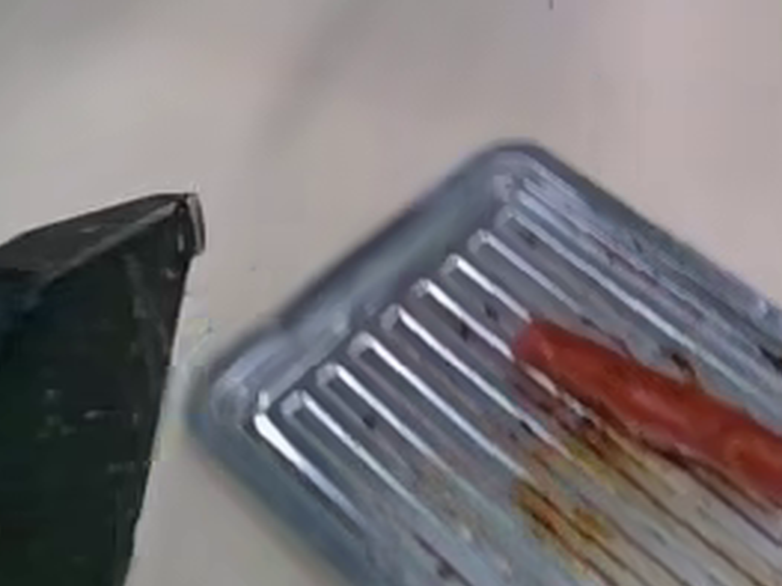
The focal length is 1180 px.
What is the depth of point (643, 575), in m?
0.30
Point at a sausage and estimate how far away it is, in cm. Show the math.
Position in the image: (685, 423)
Endpoints: (655, 448), (686, 381)
Size in the image = sqrt((686 - 655)^2 + (448 - 381)^2) = 74 px
Physical size ≈ 2.0 cm
Depth = focal length * physical size / size in the image = 1180 * 2.0 / 74 = 31.9 cm
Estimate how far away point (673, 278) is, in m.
0.35
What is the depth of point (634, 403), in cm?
31.6
